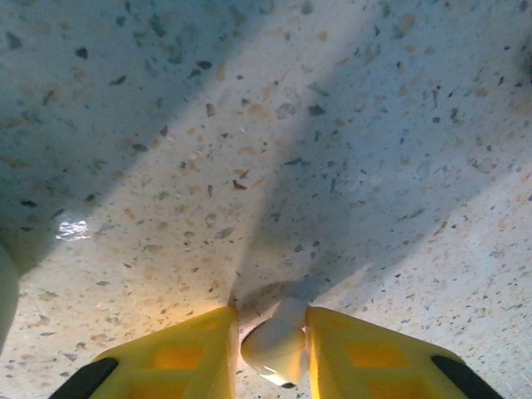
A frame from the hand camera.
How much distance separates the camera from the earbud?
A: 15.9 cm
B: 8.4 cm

B

